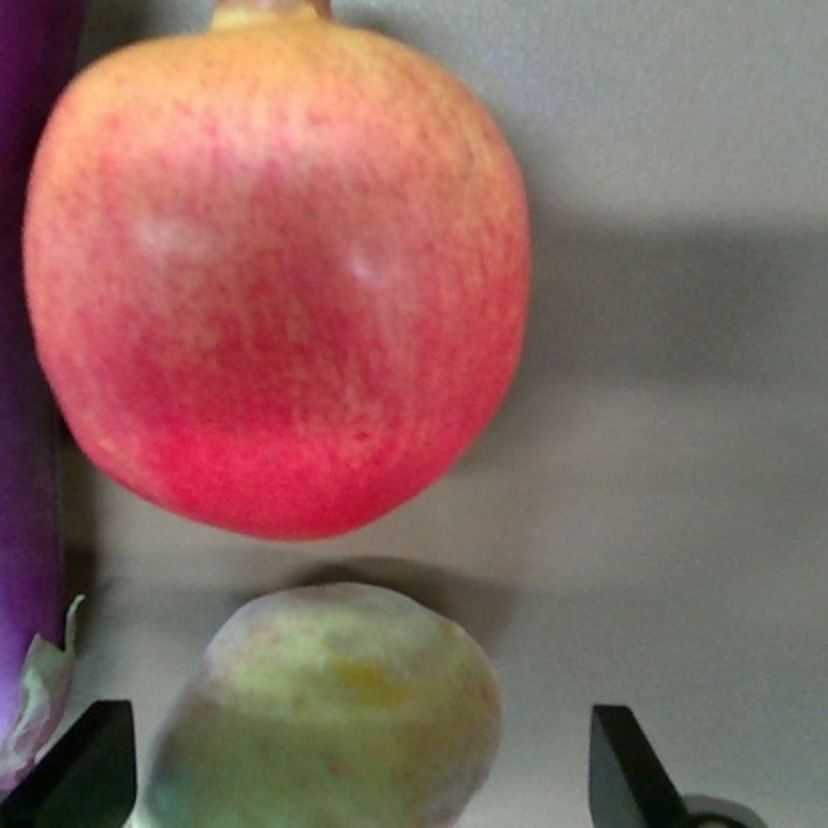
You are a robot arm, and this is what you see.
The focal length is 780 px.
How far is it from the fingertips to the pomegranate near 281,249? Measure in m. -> 0.112
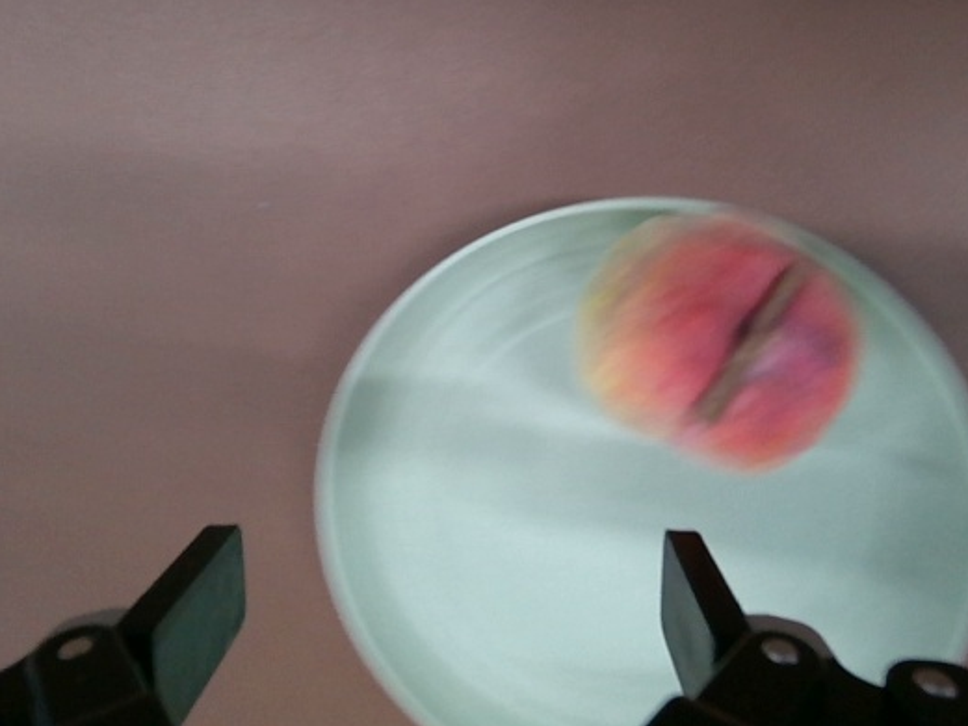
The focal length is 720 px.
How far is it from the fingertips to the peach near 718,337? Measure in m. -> 0.093
